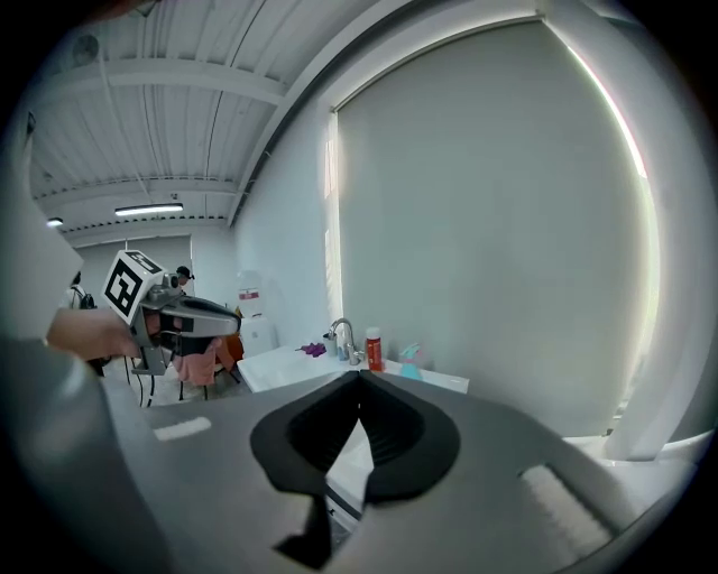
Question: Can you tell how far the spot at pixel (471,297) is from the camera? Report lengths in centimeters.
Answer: 60.9 cm.

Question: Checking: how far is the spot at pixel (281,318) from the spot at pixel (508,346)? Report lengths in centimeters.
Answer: 173.6 cm.

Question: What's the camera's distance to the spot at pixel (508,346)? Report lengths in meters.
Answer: 0.517 m.

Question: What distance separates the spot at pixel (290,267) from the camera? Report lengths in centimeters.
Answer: 131.4 cm.

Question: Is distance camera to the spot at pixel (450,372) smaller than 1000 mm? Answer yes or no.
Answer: Yes.

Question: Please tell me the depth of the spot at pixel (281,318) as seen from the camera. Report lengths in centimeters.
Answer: 158.3 cm.

